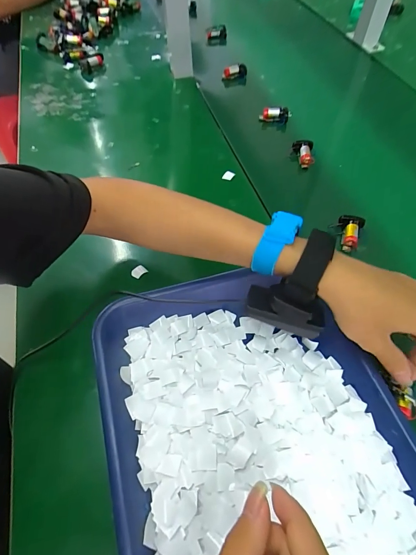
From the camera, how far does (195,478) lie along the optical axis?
260 mm

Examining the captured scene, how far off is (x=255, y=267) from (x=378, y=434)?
185mm

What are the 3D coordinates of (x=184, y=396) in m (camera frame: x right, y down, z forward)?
(-0.022, 0.113, 0.299)

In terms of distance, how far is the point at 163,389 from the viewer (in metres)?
0.302

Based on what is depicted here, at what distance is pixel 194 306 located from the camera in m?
0.352

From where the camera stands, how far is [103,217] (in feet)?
0.990

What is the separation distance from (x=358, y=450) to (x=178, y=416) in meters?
0.160

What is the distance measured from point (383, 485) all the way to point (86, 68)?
0.835 meters

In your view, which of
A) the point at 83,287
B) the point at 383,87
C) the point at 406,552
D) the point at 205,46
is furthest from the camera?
the point at 205,46

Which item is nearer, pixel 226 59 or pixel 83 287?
pixel 83 287

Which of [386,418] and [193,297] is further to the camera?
[193,297]

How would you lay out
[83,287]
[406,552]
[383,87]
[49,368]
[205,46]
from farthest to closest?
[205,46], [383,87], [83,287], [49,368], [406,552]

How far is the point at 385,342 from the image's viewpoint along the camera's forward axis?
0.267 meters

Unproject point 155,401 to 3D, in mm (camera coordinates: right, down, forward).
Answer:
(-49, 116, 295)

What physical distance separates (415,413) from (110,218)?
345 millimetres

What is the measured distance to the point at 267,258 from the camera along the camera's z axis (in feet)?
0.862

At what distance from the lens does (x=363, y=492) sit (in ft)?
0.850

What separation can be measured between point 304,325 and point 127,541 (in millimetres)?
211

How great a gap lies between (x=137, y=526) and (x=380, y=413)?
223mm

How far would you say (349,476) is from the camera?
0.261 meters

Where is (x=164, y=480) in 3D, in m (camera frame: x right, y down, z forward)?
(-0.037, 0.169, 0.263)

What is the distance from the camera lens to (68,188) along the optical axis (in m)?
0.280

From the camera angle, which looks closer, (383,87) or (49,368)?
(49,368)
